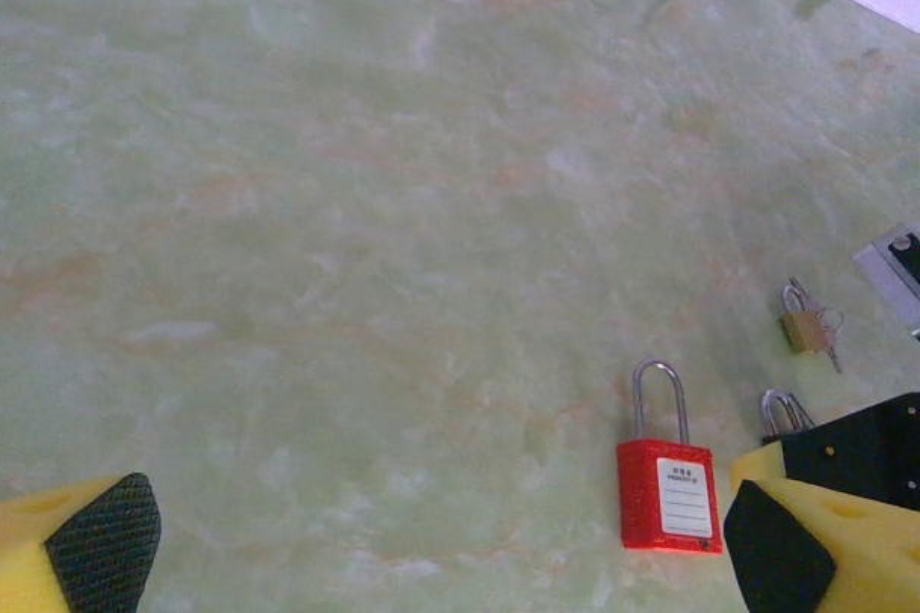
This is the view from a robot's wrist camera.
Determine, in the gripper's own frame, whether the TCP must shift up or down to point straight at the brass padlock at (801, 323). down
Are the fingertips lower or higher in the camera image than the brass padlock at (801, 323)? lower
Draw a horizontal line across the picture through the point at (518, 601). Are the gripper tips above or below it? above
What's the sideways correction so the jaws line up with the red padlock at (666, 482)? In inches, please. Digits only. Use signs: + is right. 3.7
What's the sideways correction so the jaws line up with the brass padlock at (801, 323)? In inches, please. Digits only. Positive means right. 8.3
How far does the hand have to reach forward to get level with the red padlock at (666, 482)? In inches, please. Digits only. 4.4
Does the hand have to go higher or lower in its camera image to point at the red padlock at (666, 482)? down
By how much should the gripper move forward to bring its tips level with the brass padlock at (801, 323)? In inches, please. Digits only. 9.0
